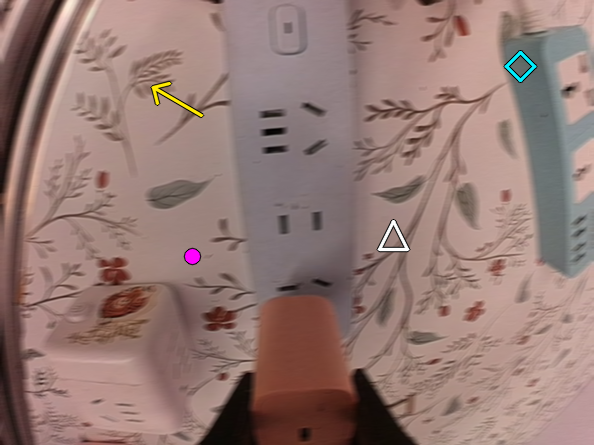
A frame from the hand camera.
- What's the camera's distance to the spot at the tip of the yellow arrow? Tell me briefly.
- 118 mm from the camera.
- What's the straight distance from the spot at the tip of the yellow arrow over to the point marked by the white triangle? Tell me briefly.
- About 136 mm apart.
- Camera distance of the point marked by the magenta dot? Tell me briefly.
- 149 mm.
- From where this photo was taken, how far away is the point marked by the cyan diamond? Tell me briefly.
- I'd say 123 mm.
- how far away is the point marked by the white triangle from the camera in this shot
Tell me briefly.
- Maybe 159 mm.
